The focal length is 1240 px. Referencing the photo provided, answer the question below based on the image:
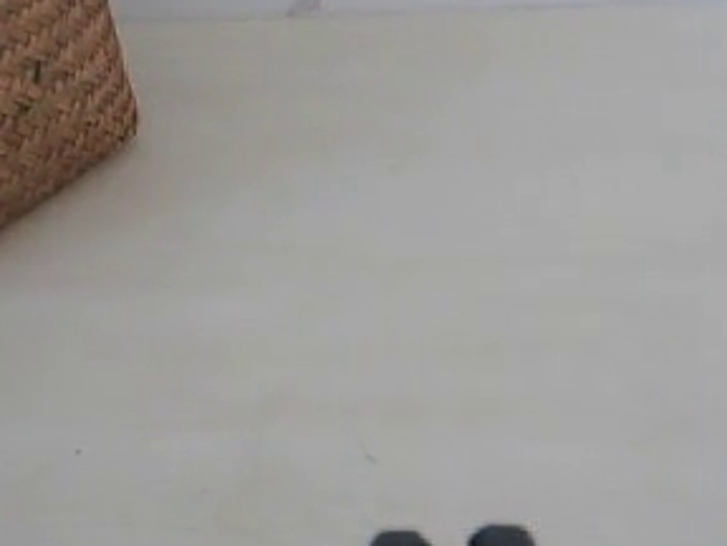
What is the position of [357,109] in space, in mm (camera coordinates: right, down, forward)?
(-3, -81, 617)

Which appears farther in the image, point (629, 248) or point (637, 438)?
point (629, 248)

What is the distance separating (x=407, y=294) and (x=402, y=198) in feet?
0.238

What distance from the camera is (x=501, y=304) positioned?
1.517ft

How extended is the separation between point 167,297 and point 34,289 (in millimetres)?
60

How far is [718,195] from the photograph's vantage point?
1.648 feet

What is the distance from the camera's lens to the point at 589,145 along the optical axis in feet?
1.819

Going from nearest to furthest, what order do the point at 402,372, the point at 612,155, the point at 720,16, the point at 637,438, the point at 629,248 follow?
the point at 637,438 < the point at 402,372 < the point at 629,248 < the point at 612,155 < the point at 720,16

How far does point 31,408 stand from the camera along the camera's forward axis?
45.3 centimetres

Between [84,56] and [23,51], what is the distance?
0.132 ft

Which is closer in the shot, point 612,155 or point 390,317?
point 390,317

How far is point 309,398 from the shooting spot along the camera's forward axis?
1.426 feet

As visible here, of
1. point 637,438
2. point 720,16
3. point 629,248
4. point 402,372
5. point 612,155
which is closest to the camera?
point 637,438

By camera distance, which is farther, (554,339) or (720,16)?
(720,16)

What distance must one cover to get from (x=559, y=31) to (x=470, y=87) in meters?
0.076

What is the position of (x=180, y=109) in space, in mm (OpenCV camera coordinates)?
(-93, -83, 646)

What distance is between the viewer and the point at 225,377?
452mm

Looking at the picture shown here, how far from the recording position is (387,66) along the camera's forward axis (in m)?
0.654

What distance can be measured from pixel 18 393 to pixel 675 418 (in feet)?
0.769

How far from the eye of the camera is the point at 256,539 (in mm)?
380

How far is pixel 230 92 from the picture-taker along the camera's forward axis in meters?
0.655

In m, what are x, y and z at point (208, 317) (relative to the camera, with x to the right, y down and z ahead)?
(-0.060, 0.017, 0.486)

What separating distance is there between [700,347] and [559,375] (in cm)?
5.0
